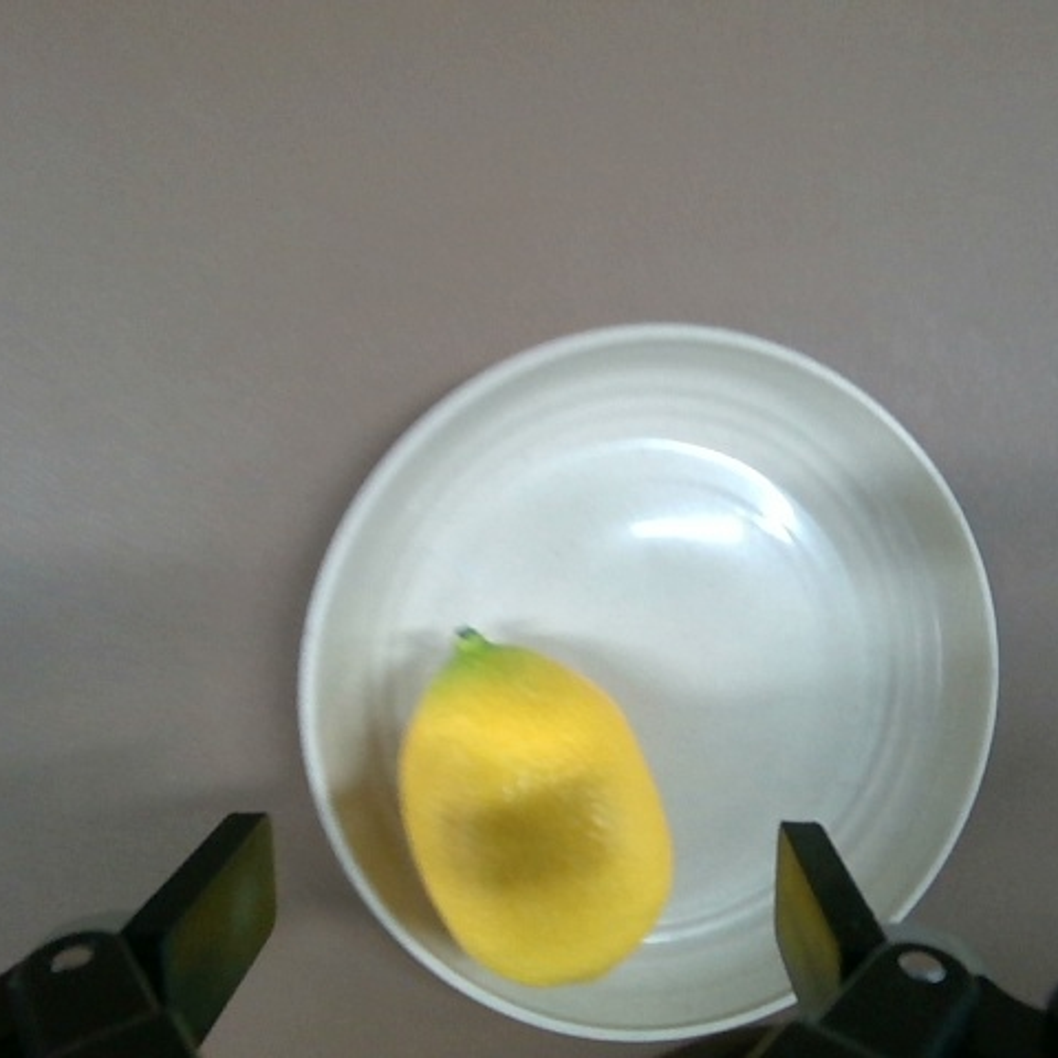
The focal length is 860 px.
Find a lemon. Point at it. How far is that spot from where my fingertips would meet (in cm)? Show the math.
Where the fingertips would meet: pixel (526, 861), depth ≈ 16.4 cm
Lemon: pixel (532, 803), depth ≈ 19.7 cm
Ahead = object depth - fingertip depth = 19.7 - 16.4 = 3.3 cm
Right of the fingertips ≈ -0.1 cm
Down from the fingertips ≈ -0.1 cm
Distance = sqrt(ahead^2 + right^2 + down^2) = sqrt(3.3^2 + (-0.1)^2 + (-0.1)^2) = 3.3 cm
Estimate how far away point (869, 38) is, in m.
0.264
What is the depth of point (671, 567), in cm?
25.1
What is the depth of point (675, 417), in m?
0.245
